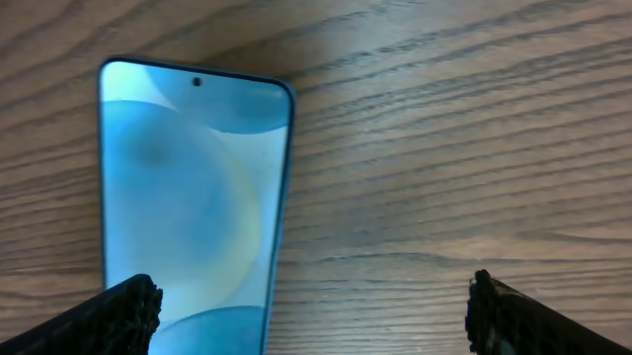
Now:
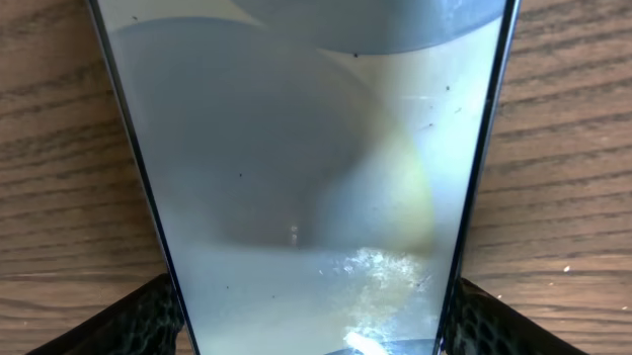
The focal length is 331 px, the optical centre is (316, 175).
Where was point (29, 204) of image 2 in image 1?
[35, 218]
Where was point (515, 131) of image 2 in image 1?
[315, 170]
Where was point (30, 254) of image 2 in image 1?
[28, 253]
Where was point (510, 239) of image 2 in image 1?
[330, 233]
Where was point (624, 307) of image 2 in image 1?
[409, 279]
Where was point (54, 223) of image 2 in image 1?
[49, 230]
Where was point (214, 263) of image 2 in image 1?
[150, 251]
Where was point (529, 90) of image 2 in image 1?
[317, 148]
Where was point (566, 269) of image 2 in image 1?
[368, 253]
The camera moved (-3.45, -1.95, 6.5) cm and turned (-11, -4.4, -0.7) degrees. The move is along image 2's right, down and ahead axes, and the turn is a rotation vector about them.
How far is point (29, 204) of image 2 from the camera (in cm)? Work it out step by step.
Same point in image 1: (35, 218)
Lens distortion: small
With the camera's turn undone = (35, 218) rotated by (11, 4.4, 0.7) degrees = (77, 150)
Parallax in y = 150 - 204 = -54 px
Pixels from centre = 150 - 175 = -25 px
Depth = (focal length * move down - pixels from centre * move ahead) / parallax = (331 * (-1.95) - (-25) * 6.5) / (-54) = (-645.45 - (-162.5)) / (-54) = -482.95 / (-54) = 8.9 cm
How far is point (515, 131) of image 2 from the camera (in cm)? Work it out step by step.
Same point in image 1: (315, 170)
Lens distortion: small
With the camera's turn undone = (315, 170) rotated by (11, 4.4, 0.7) degrees = (341, 105)
Parallax in x = 341 - 515 = -174 px
Pixels from centre = 341 - 316 = 25 px
Depth = (focal length * move right - pixels from centre * move ahead) / parallax = (331 * (-3.45) - 25 * 6.5) / (-174) = (-1141.95 - 162.5) / (-174) = -1304.45 / (-174) = 7.5 cm
